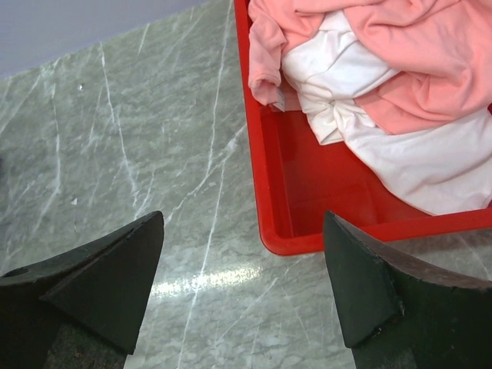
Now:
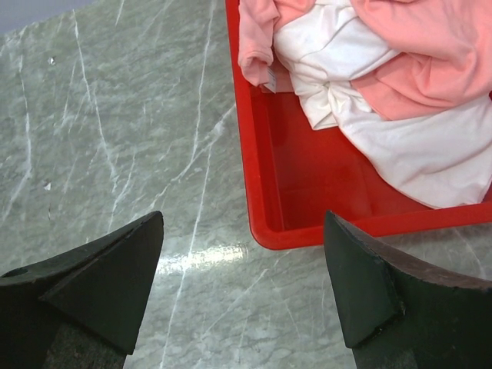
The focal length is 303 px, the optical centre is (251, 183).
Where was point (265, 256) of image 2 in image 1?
[276, 265]
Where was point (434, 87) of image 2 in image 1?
[434, 102]
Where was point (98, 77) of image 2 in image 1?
[122, 101]
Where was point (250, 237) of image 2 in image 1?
[261, 246]
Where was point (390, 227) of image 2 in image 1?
[392, 233]
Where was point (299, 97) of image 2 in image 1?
[306, 115]
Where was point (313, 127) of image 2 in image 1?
[320, 143]
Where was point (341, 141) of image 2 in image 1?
[347, 155]
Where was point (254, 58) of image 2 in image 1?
[262, 80]
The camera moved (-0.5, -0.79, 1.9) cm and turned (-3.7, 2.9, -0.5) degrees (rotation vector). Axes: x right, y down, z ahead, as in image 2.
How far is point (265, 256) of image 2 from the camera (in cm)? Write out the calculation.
Same point in image 1: (276, 265)
Lens distortion: small
With the camera's turn undone = (276, 265) rotated by (3.7, -2.9, 0.5) degrees = (260, 244)
Parallax in y = 244 - 256 = -12 px
Pixels from centre = 244 - 183 = 61 px
Depth = (focal length · move down - pixels from centre · move ahead) / parallax = (303 · (-0.79) - 61 · 1.9) / (-12) = (-239.37 - 115.9) / (-12) = -355.27 / (-12) = 29.6 cm
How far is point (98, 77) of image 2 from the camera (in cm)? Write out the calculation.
Same point in image 1: (122, 101)
Lens distortion: small
With the camera's turn undone = (122, 101) rotated by (3.7, -2.9, 0.5) degrees = (101, 76)
Parallax in x = 101 - 98 = 3 px, too small to triangulate
Depth ≈ 41.6 cm
